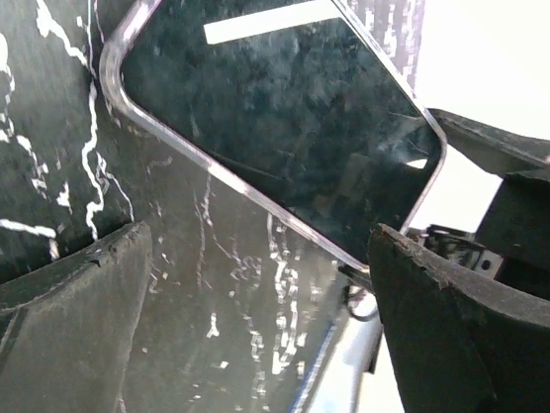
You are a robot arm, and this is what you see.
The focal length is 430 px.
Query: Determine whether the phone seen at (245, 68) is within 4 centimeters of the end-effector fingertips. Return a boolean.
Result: False
